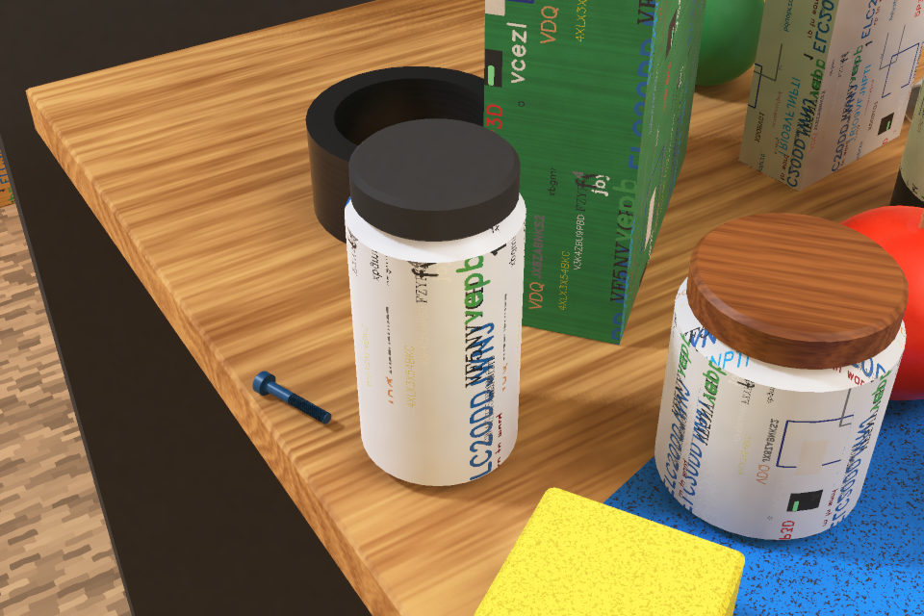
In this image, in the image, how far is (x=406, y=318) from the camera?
0.387m

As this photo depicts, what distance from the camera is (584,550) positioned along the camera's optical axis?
1.206 feet

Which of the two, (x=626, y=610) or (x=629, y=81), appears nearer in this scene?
(x=626, y=610)

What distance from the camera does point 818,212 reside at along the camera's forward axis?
58.8 cm

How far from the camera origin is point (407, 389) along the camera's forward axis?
0.407 metres

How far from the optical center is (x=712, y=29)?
2.125 ft

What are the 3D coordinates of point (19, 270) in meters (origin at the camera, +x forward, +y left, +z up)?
(2.034, 0.765, 0.064)

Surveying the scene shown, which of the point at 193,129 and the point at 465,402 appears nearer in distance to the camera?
the point at 465,402

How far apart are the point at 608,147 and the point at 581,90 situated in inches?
0.99

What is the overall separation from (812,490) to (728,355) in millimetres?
61

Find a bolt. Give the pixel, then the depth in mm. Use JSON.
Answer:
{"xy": [269, 386], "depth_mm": 477}

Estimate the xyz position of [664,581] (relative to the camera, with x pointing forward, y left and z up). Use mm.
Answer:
(358, -62, -83)

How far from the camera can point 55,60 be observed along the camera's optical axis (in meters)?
0.770

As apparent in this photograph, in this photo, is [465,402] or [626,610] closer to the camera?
[626,610]

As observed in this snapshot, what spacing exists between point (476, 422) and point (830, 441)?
12.0cm

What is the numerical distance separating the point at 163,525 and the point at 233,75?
1.629 feet

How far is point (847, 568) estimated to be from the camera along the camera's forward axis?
16.19 inches

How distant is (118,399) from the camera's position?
3.108 ft
